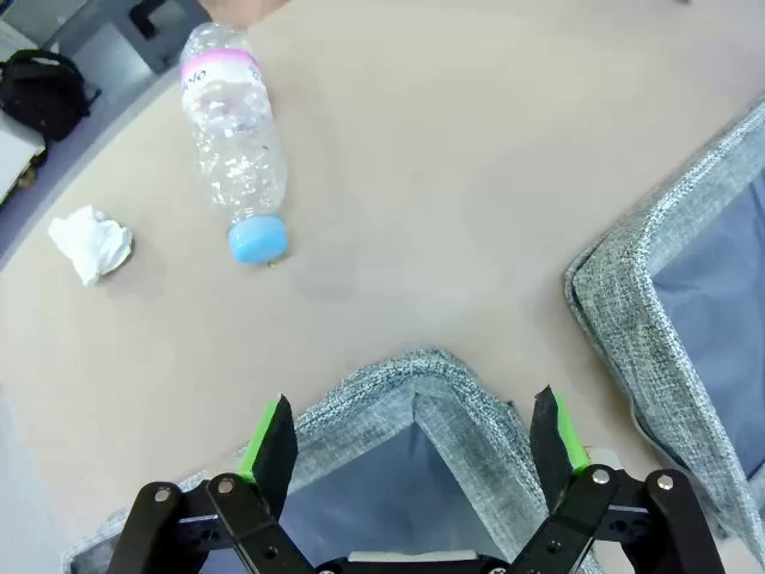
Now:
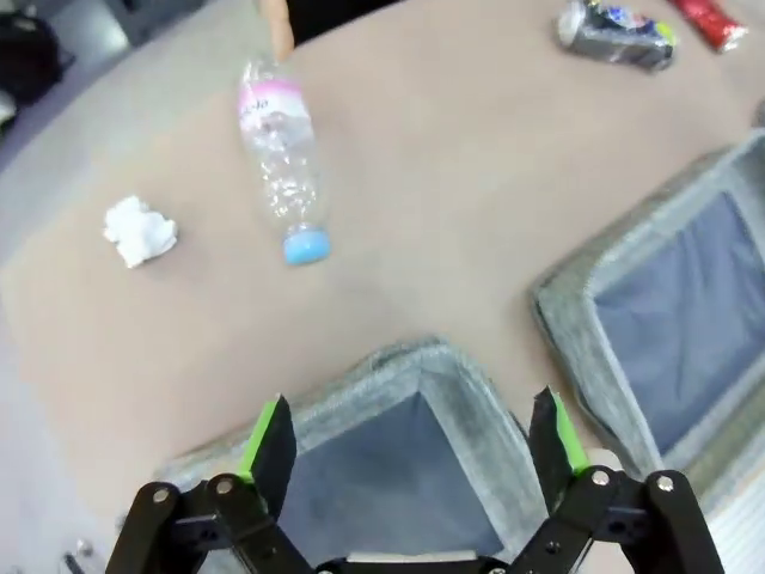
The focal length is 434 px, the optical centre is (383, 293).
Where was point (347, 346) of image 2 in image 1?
[322, 364]
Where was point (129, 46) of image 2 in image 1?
[152, 74]
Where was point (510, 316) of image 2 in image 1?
[539, 313]
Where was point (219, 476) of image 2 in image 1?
on the gripper
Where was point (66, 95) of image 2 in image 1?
[93, 127]
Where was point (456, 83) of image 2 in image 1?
[444, 29]
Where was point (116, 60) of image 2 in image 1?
[141, 89]
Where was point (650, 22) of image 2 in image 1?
out of view
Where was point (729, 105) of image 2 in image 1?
out of view
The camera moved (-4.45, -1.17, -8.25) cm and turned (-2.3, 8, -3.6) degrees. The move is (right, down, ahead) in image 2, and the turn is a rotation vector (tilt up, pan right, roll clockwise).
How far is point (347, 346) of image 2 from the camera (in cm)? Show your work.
Same point in image 1: (322, 364)
Lens distortion: small
With the camera's turn undone = (322, 364) rotated by (2.3, -8, 3.6) degrees = (255, 342)
Disparity in x = 255 - 347 = -92 px
Pixels from centre = 255 - 383 = -128 px
Depth = (focal length * move right - pixels from centre * move ahead) / disparity = (434 * (-4.45) - (-128) * (-8.25)) / (-92) = (-1931.3 - 1056) / (-92) = -2987.3 / (-92) = 32.5 cm
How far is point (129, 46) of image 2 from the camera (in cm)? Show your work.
Same point in image 1: (152, 74)
Lens distortion: too large to triangulate
Estimated depth ~ 133.0 cm
